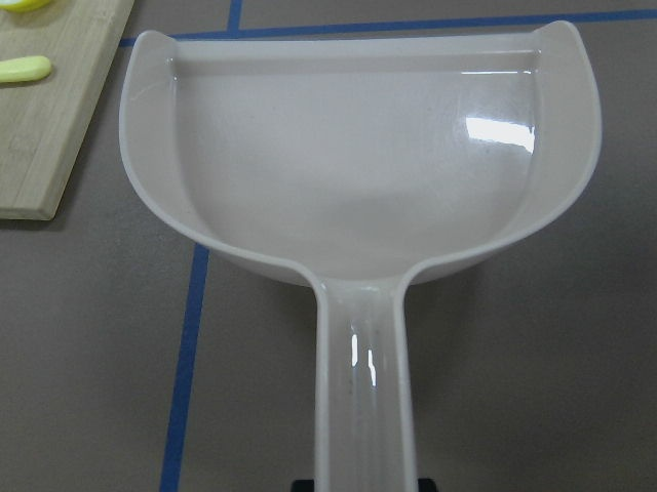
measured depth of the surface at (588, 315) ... 27.3 cm
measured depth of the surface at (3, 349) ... 29.0 cm
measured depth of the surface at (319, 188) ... 24.4 cm
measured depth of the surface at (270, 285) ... 29.5 cm
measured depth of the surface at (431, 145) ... 24.8 cm
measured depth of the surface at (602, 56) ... 35.1 cm
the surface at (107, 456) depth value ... 26.0 cm
